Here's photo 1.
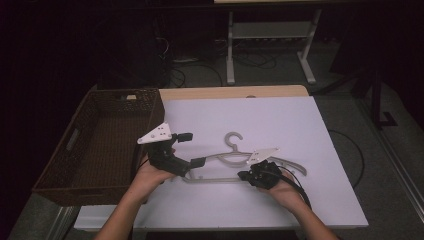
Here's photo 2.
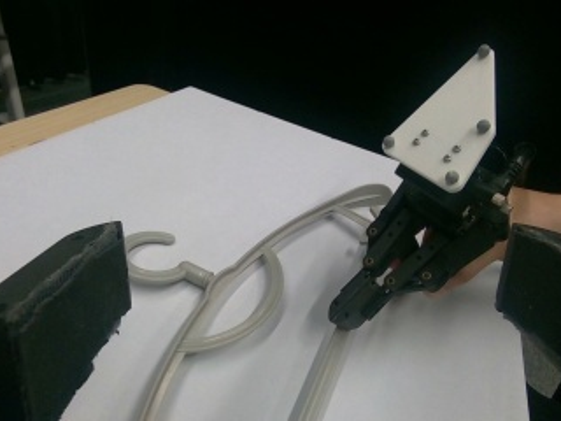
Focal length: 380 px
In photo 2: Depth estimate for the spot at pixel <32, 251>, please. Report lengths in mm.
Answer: 294 millimeters.
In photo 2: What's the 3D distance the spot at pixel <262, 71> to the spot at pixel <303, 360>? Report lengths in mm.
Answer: 941 millimeters.
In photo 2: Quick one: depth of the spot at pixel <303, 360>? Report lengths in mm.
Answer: 263 millimeters.
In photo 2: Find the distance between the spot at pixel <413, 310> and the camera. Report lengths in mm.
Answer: 314 millimeters.
